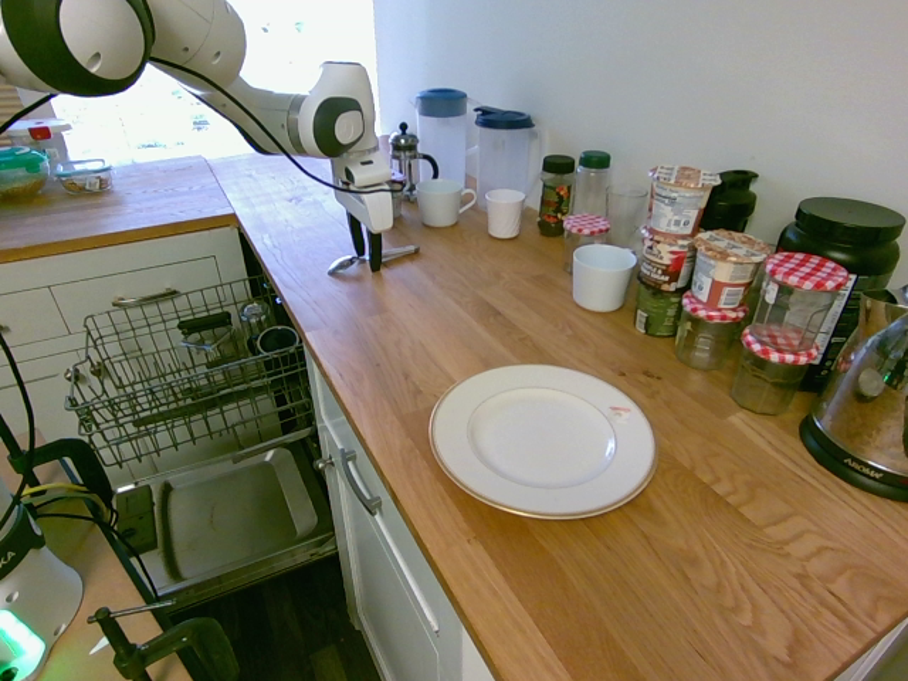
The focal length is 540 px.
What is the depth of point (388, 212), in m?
0.901
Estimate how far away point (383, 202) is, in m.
0.891
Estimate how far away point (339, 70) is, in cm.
81.4
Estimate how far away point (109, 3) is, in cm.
42.5
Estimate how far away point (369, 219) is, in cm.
89.4
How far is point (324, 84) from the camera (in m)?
0.800
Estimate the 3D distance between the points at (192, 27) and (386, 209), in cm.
39.4
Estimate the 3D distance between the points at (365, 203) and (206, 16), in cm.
36.0
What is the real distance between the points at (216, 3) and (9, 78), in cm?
21.1
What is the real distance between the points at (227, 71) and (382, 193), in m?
0.316
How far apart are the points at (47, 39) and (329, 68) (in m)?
0.464
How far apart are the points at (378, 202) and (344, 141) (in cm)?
11.3
